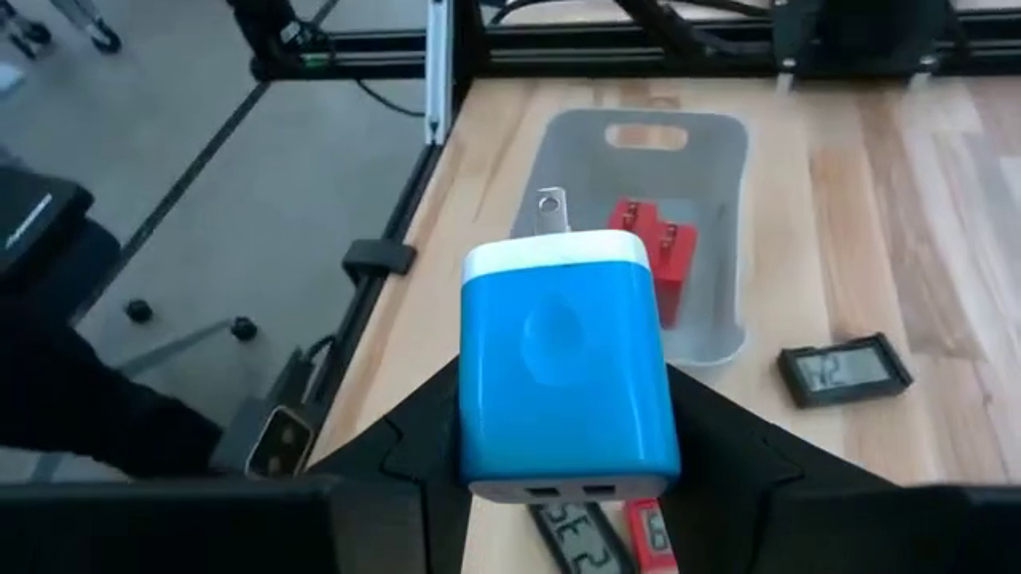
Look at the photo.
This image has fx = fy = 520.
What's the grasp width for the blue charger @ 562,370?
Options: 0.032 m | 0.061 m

0.032 m

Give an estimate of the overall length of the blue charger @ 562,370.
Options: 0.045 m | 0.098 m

0.045 m

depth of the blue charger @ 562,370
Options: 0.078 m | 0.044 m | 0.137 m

0.078 m

